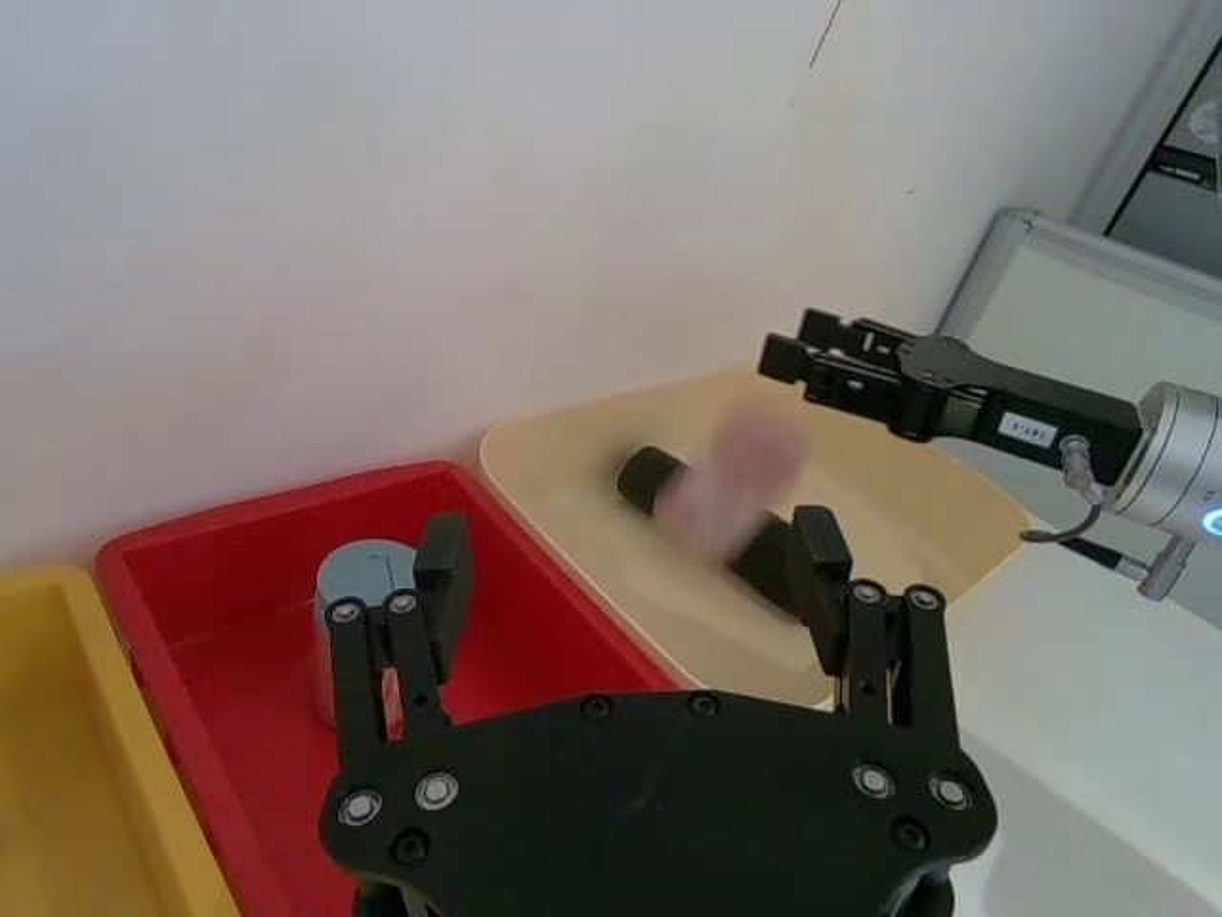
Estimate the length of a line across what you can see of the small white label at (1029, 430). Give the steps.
Actual span ≈ 2.3 cm
Opposite edges: (1002, 421), (1054, 439)
Apparent span = sqrt((1054 - 1002)^2 + (439 - 421)^2) = 55 px
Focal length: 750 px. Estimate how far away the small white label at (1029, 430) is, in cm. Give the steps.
Depth = focal length * actual span / apparent span = 750 * 2.3 / 55 = 31.4 cm
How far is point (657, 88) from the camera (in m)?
0.40
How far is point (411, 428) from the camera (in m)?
0.43
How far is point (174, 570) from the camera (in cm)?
34.9
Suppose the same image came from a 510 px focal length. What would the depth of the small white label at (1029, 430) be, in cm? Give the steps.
Depth = focal length * actual span / apparent span = 510 * 2.3 / 55 = 21.3 cm
